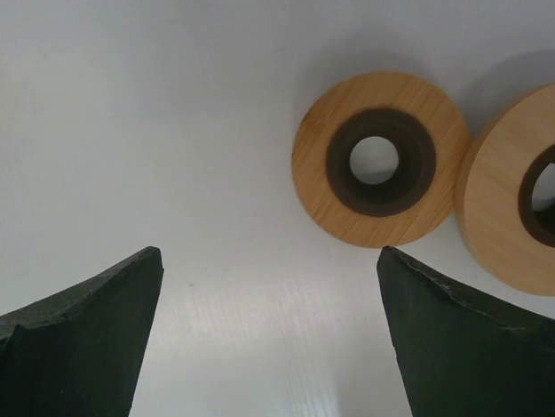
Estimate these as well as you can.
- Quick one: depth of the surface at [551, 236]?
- ~21.1 cm
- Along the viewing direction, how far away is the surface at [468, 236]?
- ~21.0 cm
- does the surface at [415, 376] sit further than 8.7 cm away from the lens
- yes
